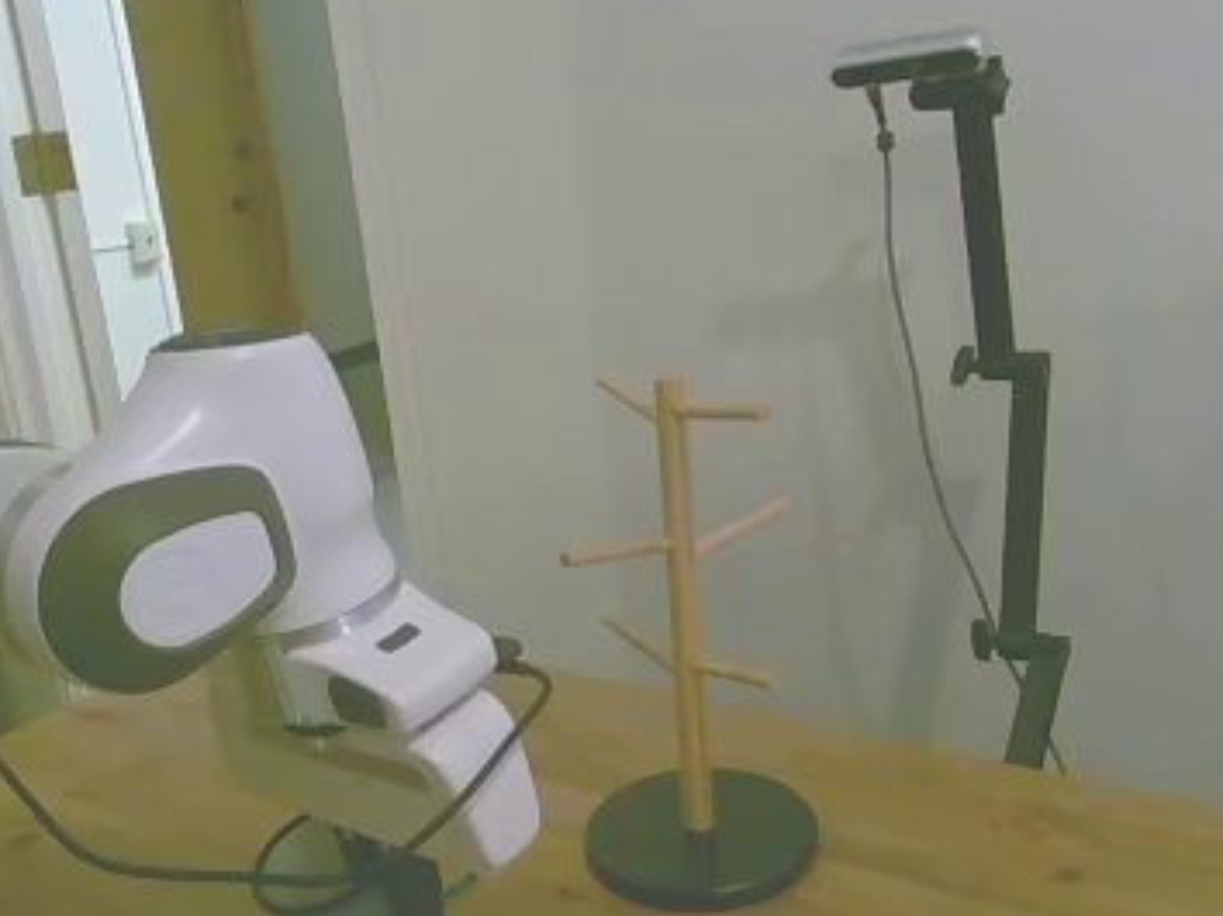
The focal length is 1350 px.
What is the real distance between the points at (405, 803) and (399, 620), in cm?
8.5
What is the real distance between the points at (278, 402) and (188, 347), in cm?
4.4
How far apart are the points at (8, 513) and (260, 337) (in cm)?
12.5
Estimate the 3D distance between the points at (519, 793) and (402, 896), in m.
0.112
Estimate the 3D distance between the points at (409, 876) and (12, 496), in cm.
26.7
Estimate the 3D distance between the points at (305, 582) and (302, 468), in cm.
5.1
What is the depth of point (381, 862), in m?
0.668
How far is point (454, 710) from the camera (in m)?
0.593
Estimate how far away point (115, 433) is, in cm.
55.4
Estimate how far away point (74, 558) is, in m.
0.512
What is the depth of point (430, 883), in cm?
67.4
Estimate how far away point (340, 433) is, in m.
0.591
